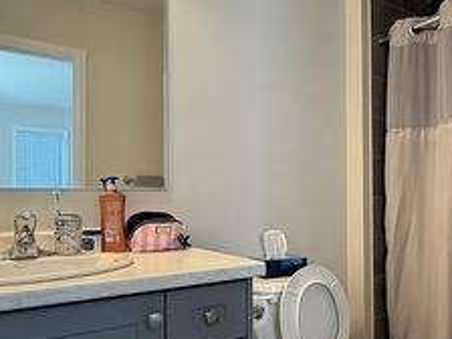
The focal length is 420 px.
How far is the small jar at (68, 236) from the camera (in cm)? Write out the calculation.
Opposite edges: (68, 213), (68, 255)
Physical span ≈ 12.0 cm
Apparent span = 255 - 213 = 42 px
Depth = focal length × physical span / apparent span = 420 × 12.0 / 42 = 120.0 cm
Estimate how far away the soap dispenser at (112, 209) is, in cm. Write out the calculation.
Opposite edges: (111, 175), (114, 253)
Physical span ≈ 23.4 cm
Apparent span = √((114 - 111)² + (253 - 175)²) = 78 px
Depth = focal length × physical span / apparent span = 420 × 23.4 / 78 = 126.0 cm
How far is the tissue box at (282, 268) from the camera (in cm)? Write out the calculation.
Opposite edges: (264, 269), (307, 264)
Physical span ≈ 16.4 cm
Apparent span = √((307 - 264)² + (269 - 264)²) = 43 px
Depth = focal length × physical span / apparent span = 420 × 16.4 / 43 = 160.2 cm
